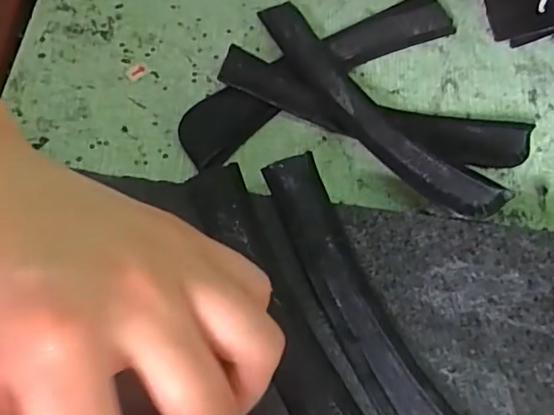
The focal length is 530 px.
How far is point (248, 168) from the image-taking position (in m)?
0.257

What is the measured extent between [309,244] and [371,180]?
0.061 metres

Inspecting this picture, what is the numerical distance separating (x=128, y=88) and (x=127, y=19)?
44mm

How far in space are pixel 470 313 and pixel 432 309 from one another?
0.62 inches

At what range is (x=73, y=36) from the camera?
28.0cm

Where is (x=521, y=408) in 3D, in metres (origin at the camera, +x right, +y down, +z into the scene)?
(0.092, 0.075, 0.200)

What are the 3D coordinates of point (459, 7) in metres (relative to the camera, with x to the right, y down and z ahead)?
(0.105, -0.115, 0.306)

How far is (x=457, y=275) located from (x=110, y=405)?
0.470 feet

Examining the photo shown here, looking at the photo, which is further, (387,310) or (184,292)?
(387,310)

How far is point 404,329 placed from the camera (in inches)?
8.20

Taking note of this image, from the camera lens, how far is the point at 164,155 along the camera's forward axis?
0.842ft

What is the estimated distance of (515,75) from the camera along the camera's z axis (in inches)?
11.48

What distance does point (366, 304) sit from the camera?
20.9 cm

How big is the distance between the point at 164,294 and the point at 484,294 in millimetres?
133

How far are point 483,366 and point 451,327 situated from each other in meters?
0.018

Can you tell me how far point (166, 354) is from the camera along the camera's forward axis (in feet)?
0.490

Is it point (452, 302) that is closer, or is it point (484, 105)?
point (452, 302)

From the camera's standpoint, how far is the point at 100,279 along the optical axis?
143mm

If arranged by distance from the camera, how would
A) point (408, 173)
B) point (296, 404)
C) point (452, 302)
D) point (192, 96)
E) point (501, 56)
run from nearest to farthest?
point (296, 404)
point (452, 302)
point (408, 173)
point (192, 96)
point (501, 56)

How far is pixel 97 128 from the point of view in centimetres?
25.9

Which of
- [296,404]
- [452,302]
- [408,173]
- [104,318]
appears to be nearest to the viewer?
[104,318]

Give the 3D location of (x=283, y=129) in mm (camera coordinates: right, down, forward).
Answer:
(3, -39, 267)

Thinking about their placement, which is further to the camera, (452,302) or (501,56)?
(501,56)
